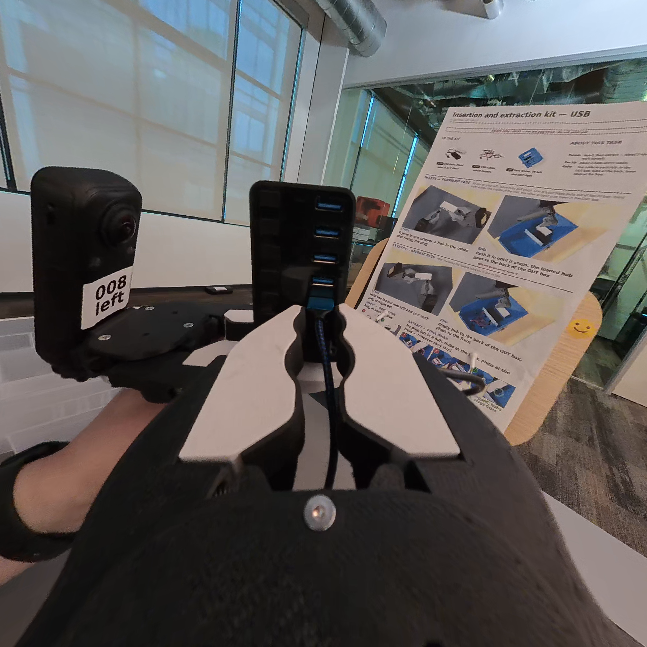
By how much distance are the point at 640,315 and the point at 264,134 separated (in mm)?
6418

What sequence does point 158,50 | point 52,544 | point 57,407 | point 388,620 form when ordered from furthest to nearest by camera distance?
point 158,50 > point 57,407 > point 52,544 > point 388,620

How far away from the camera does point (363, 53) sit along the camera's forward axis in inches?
106.50

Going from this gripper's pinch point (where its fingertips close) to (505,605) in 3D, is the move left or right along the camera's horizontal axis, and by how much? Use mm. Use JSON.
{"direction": "right", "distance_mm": 28}

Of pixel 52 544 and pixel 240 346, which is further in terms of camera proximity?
pixel 52 544

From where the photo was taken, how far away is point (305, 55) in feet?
9.441

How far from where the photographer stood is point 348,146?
3318 mm

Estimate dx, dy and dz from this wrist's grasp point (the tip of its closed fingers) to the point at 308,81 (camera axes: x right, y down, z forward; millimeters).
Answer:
(-166, -2688, 2873)

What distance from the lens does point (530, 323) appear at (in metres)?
0.358

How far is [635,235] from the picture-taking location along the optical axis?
4.710 m

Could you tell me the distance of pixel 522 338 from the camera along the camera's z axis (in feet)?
1.184

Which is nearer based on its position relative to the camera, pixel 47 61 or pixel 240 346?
pixel 240 346

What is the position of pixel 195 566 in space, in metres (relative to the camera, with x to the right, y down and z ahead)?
(-0.021, 0.039, 0.044)

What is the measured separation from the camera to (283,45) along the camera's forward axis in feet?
9.071

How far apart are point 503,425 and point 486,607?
1.272ft

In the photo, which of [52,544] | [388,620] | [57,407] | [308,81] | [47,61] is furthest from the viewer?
[308,81]

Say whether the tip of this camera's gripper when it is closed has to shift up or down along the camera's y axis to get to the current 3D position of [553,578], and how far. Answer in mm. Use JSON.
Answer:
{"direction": "down", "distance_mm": 50}

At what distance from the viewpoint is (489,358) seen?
378 millimetres

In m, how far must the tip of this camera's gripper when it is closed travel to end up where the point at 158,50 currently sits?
3.181

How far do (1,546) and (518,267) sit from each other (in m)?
0.529

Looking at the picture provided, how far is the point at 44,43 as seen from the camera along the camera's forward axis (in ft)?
5.683

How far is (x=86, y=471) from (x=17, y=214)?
2.763 metres

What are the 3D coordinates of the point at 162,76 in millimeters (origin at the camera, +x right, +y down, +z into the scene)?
(-1303, -1999, 2199)

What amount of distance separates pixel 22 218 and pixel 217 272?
151.6 cm

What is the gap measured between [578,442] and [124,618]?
9.032ft

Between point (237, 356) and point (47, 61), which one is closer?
point (237, 356)

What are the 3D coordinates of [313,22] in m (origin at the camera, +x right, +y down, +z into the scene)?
(-0.103, -3.115, 2.805)
